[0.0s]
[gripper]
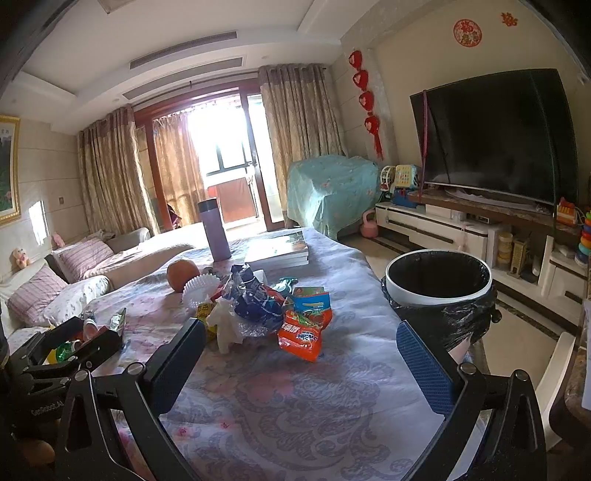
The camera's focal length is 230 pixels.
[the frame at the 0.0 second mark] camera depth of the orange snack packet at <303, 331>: 0.26 m.
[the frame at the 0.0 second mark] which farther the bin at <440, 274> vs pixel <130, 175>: Pixel <130, 175>.
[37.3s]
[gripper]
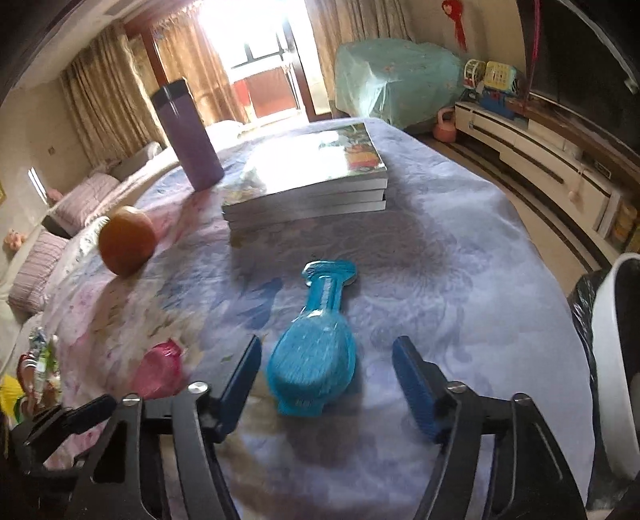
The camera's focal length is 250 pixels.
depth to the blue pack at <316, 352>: 0.11 m.
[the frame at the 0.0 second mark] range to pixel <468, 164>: 1.03 m.
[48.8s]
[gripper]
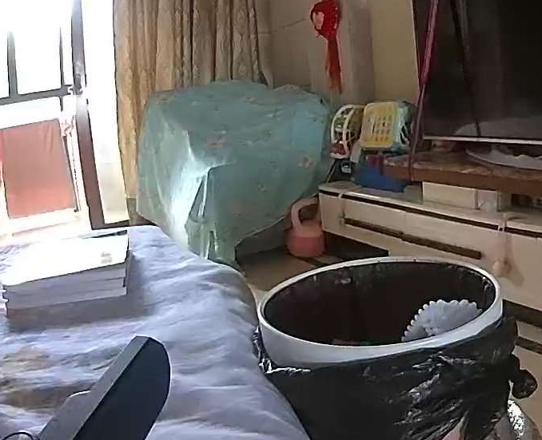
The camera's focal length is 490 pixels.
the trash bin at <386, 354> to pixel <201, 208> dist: 1.73 m.
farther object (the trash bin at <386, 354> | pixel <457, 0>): Pixel <457, 0>.
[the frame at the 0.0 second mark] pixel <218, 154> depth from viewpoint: 3.46 m.
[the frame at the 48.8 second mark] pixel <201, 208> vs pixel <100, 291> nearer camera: Pixel <100, 291>.
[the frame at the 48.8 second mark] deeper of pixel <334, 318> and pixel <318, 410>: Pixel <334, 318>.
